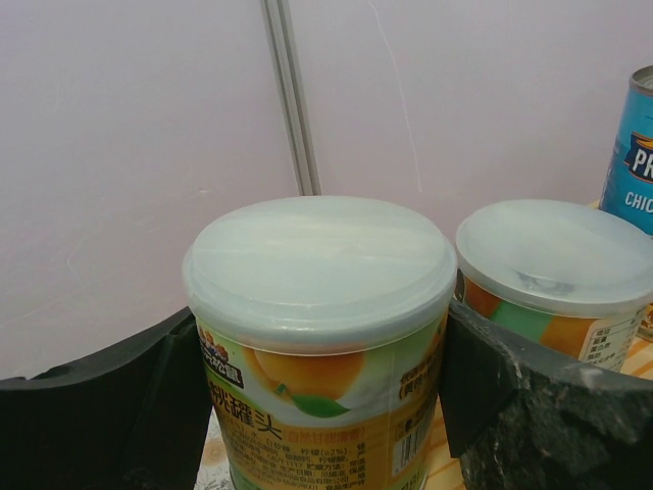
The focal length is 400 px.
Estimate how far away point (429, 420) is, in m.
0.114
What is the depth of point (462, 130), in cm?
48.7
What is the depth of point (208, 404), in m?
0.109
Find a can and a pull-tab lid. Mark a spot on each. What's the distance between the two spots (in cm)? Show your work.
Can: at (320, 295), depth ≈ 8.4 cm
Pull-tab lid: at (307, 276), depth ≈ 9.0 cm
Gap in the image plane ≈ 0.5 cm
Depth gap = 9.0 - 8.4 = 0.6 cm
Distance = sqrt(gap in the image plane^2 + depth gap^2) = sqrt(0.5^2 + 0.6^2) = 0.8 cm
